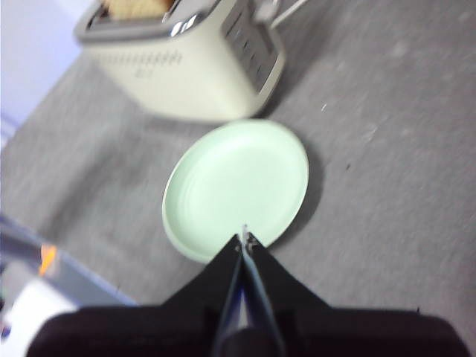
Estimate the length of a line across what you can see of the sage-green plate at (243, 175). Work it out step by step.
Actual size ≈ 19.8 cm
Opposite edges: (162, 207), (308, 168)
Apparent size = √((308 - 162)² + (207 - 168)²) = 151 px
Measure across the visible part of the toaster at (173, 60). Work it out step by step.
Actual size ≈ 27.1 cm
Opposite edges: (96, 60), (284, 60)
Apparent size = 284 - 96 = 188 px
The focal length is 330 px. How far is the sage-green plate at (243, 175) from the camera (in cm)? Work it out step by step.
Depth = focal length × actual size / apparent size = 330 × 19.8 / 151 = 43.3 cm
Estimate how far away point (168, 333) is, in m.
0.05
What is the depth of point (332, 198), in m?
0.38
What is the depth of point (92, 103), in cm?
70.6
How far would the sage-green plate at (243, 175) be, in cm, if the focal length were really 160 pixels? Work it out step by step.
Depth = focal length × actual size / apparent size = 160 × 19.8 / 151 = 21.0 cm
